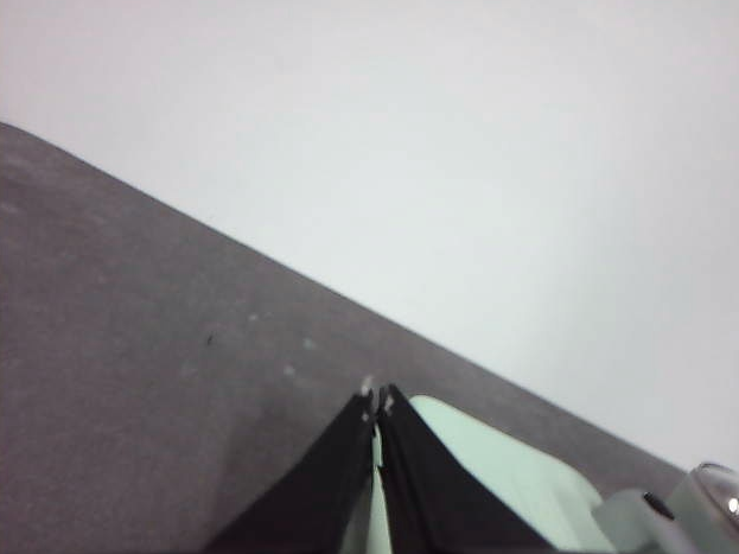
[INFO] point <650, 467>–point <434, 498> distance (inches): 35
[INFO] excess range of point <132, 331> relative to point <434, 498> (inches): 14
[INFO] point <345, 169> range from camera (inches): 28
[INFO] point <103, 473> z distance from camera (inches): 12
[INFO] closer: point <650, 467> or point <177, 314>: point <177, 314>
